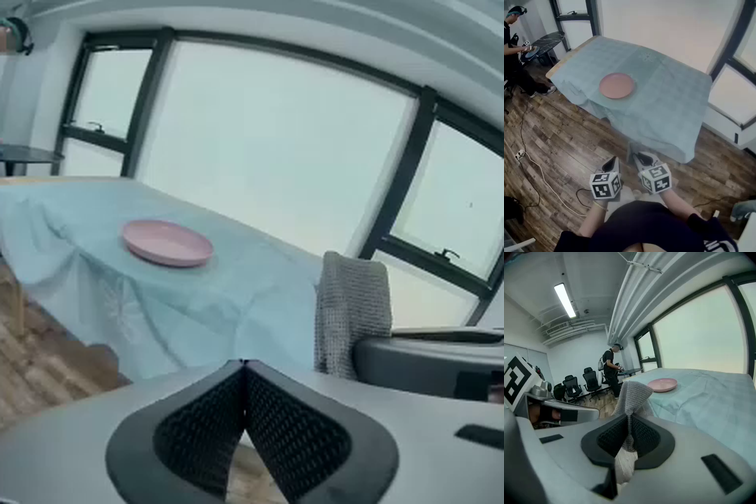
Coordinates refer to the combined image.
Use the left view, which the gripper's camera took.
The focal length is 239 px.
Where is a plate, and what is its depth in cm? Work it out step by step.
Position in the image: (167, 245)
Edge pixels: (123, 233), (210, 255)
Span in the image = √((210 - 123)² + (255 - 233)²) = 90 px
Actual span ≈ 24.0 cm
Depth = focal length × actual span / span in the image = 239 × 24.0 / 90 = 63.7 cm
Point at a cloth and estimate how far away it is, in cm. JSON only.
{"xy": [354, 311], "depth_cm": 13.4}
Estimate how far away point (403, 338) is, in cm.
11.9
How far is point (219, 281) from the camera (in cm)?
54.5
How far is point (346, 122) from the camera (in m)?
1.211
